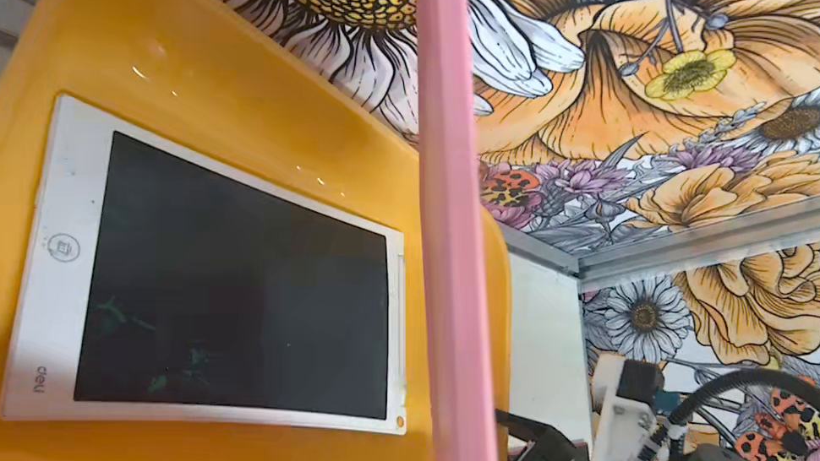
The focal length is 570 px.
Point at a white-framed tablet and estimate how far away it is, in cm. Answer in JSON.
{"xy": [211, 301], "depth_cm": 33.5}
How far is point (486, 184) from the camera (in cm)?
57.9
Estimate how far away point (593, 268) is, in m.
0.830
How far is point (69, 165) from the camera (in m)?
0.291
